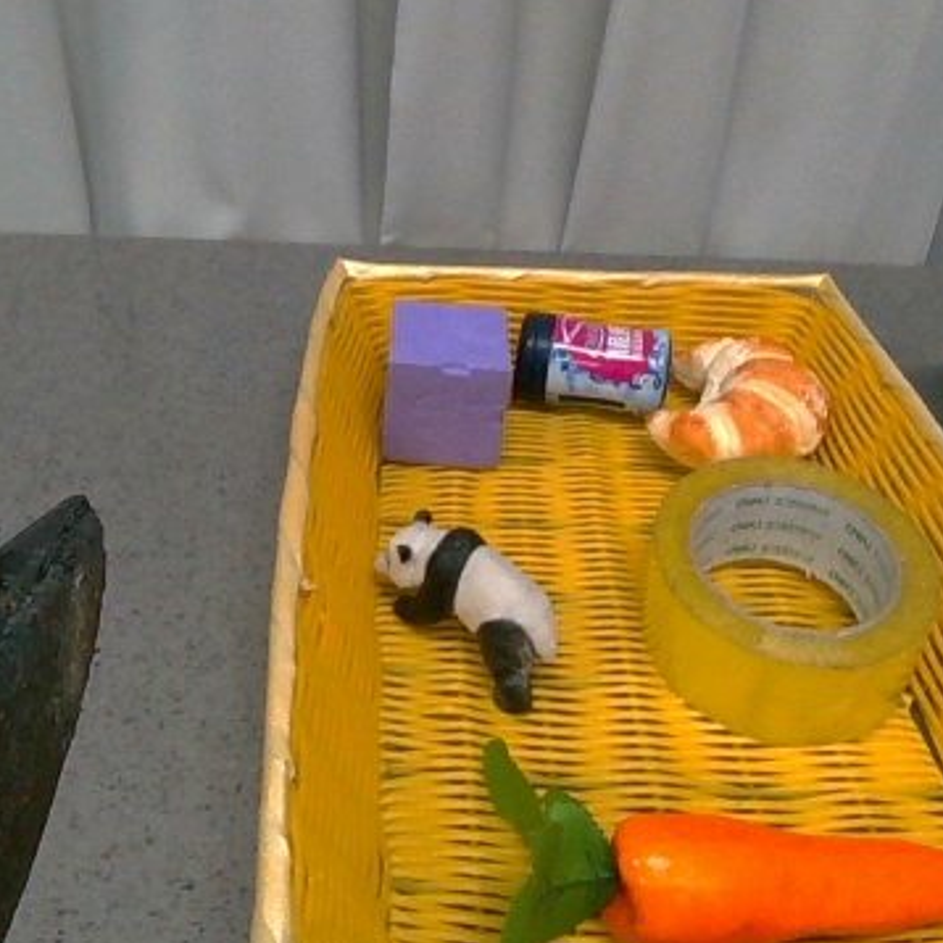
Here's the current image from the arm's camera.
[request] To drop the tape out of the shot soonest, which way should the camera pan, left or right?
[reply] left
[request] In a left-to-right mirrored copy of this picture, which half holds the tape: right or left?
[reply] left
